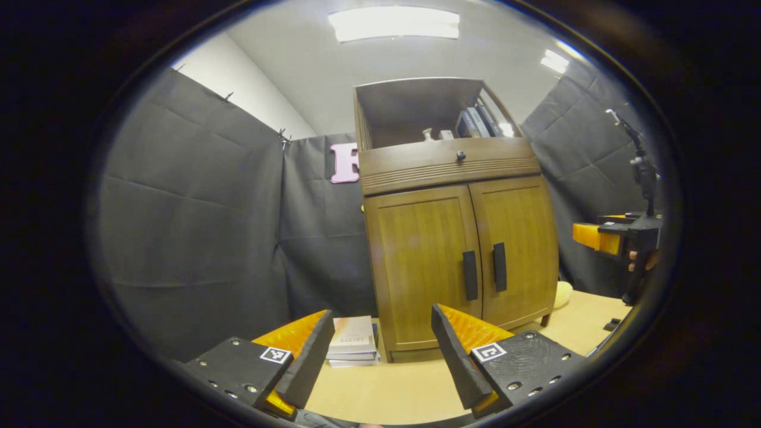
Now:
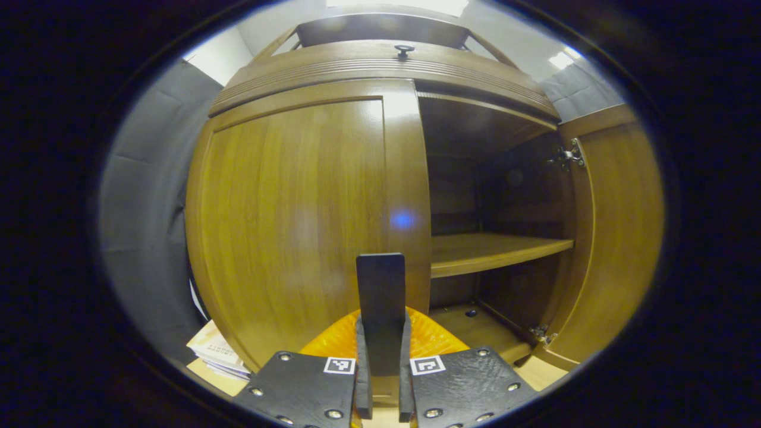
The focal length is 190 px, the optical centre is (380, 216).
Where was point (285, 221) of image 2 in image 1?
[412, 257]
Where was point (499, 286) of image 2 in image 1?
hidden
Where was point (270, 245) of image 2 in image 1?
[405, 267]
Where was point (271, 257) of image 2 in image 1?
[405, 273]
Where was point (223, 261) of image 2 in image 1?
[375, 277]
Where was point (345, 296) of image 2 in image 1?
[436, 286]
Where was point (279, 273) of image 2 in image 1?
[408, 279]
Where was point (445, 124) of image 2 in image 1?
hidden
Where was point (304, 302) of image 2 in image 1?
[419, 290]
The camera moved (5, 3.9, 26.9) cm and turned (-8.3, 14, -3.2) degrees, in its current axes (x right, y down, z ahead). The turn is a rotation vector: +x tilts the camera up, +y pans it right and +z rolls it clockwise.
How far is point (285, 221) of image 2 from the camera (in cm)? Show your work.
Same point in image 1: (412, 257)
Lens distortion: too large to triangulate
Estimated depth ~ 15.5 cm
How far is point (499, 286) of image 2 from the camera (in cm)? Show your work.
Same point in image 1: hidden, so can't triangulate
Estimated depth ~ 41.7 cm
